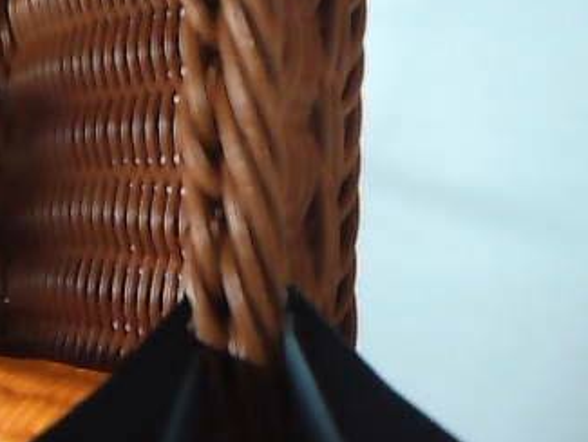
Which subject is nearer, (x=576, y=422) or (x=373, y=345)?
(x=576, y=422)

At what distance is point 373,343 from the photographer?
13.59 inches

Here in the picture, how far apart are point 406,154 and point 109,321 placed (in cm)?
18.1

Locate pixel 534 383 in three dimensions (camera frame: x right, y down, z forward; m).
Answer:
(0.085, 0.057, 0.304)

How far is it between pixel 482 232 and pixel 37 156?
177 mm

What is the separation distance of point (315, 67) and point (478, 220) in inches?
8.33

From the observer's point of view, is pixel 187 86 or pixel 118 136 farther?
pixel 118 136

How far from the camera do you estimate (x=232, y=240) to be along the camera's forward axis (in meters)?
0.111

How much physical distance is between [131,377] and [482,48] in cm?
28.7

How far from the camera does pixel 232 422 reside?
113mm

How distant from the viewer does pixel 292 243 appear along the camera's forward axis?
0.395 feet

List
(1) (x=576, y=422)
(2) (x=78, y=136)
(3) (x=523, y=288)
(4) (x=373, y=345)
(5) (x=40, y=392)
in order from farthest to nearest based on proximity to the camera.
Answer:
(4) (x=373, y=345) → (3) (x=523, y=288) → (1) (x=576, y=422) → (2) (x=78, y=136) → (5) (x=40, y=392)

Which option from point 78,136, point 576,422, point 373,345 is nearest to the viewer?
point 78,136

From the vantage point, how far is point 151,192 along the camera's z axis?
208 millimetres

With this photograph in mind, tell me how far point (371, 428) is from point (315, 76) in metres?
0.063

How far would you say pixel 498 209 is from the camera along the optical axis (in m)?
0.328

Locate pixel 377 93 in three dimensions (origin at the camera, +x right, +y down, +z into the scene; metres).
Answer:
(0.038, -0.059, 0.376)

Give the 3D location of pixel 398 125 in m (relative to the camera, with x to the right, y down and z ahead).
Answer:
(0.047, -0.042, 0.364)

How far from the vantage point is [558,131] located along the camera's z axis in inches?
12.67

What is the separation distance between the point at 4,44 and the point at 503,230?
197 millimetres

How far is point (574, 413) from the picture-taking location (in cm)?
29.3

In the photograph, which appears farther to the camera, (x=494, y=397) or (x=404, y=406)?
(x=494, y=397)

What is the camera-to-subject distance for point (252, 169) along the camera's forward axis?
11.0cm
